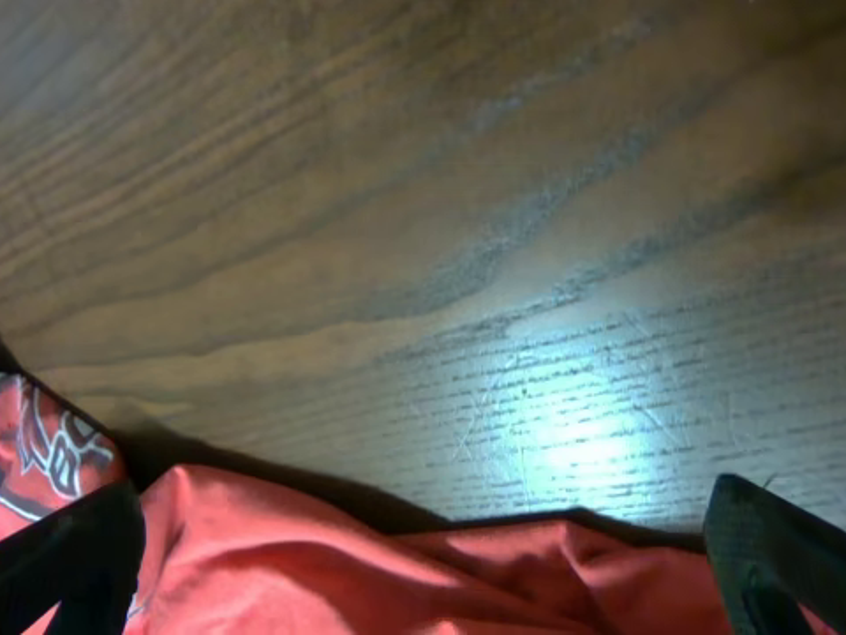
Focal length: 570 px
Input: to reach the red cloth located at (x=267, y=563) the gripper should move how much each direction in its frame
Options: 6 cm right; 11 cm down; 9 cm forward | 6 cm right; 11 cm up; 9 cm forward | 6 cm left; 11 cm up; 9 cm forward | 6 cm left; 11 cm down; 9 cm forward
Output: 6 cm left; 11 cm down; 9 cm forward
